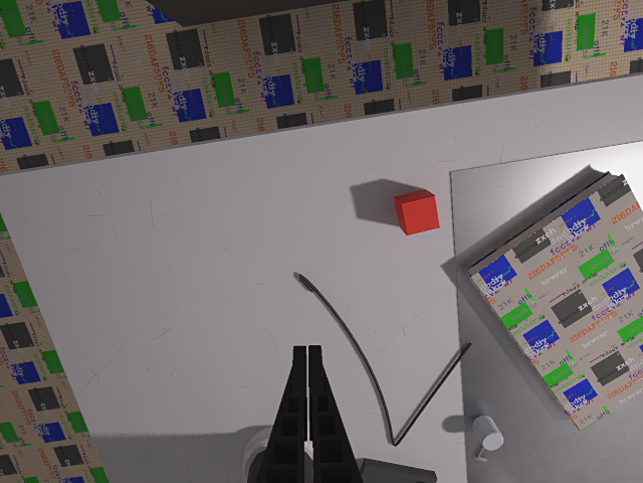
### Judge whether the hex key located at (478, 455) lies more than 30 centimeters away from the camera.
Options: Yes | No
Yes

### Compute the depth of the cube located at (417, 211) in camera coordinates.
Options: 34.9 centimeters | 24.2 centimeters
34.9 centimeters

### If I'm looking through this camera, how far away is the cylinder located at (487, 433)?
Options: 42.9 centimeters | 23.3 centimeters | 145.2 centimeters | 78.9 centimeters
42.9 centimeters

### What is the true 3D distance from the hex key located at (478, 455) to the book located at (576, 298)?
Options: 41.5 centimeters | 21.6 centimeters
21.6 centimeters

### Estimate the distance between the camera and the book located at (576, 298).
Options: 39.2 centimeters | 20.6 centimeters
39.2 centimeters

